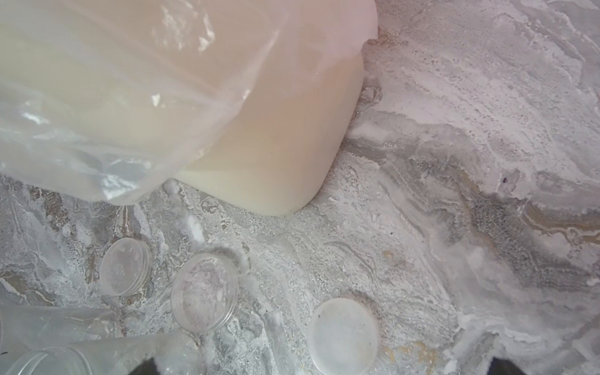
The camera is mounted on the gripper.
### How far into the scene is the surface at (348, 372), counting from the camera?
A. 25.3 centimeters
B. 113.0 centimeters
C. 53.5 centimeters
A. 25.3 centimeters

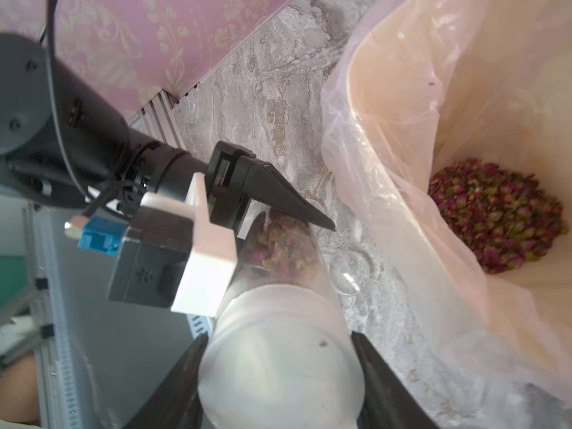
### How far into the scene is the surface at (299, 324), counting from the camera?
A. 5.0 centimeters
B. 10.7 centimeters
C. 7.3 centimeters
C. 7.3 centimeters

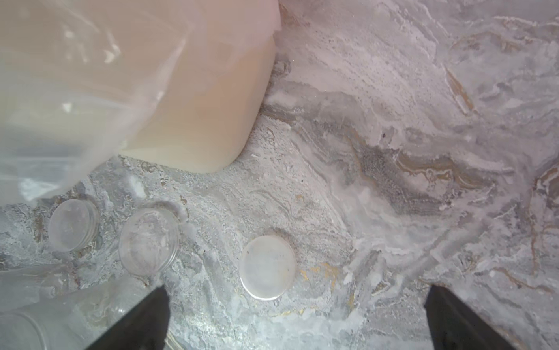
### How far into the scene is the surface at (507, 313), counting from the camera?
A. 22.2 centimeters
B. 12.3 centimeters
A. 22.2 centimeters

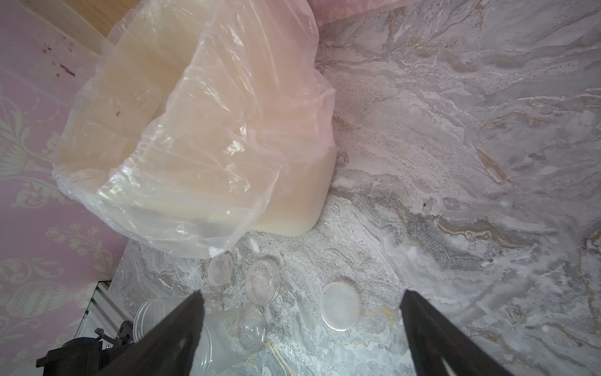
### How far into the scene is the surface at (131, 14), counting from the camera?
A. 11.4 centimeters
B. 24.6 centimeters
B. 24.6 centimeters

